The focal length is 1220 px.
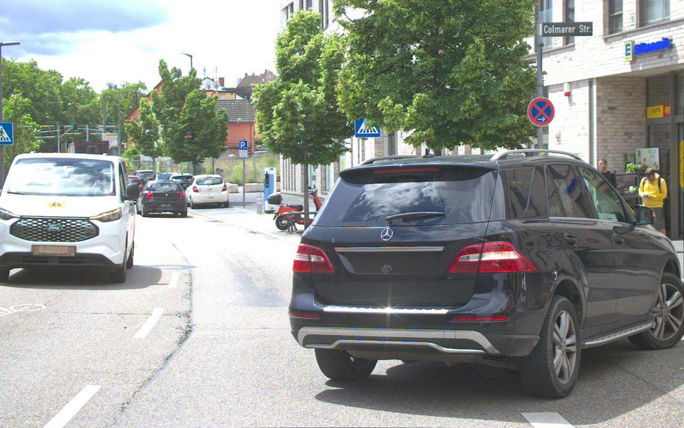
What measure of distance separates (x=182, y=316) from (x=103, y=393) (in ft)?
17.7

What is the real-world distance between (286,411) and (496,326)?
1.57 m

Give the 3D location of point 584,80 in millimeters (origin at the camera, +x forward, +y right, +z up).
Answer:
(29248, 5854, 3064)

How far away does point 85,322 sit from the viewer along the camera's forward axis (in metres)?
13.4

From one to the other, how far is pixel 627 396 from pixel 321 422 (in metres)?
2.43

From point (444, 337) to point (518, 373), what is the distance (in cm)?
75

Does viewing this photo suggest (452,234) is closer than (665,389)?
Yes

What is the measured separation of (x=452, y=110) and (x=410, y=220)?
1012 cm

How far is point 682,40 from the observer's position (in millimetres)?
24371

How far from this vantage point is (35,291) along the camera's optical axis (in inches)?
657

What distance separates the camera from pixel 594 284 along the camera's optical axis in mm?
8997

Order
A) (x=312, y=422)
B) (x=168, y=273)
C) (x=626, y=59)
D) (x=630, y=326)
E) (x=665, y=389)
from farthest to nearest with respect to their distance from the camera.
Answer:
(x=626, y=59) > (x=168, y=273) > (x=630, y=326) > (x=665, y=389) > (x=312, y=422)

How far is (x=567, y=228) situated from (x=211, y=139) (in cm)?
5075

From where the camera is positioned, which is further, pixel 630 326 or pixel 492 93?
pixel 492 93

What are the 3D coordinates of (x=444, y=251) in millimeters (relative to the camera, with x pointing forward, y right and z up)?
(8011, 685, -271)

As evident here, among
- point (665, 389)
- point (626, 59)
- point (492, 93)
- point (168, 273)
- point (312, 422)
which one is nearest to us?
point (312, 422)

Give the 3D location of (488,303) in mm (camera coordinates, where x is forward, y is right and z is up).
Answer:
(7838, 956, -599)

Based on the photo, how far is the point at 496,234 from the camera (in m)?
7.97

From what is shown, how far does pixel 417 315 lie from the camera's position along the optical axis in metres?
8.06

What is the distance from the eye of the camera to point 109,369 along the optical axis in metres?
10.2

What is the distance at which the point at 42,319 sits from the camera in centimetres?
1354

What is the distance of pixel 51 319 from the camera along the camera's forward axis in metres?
13.6

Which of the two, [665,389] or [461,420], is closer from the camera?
[461,420]
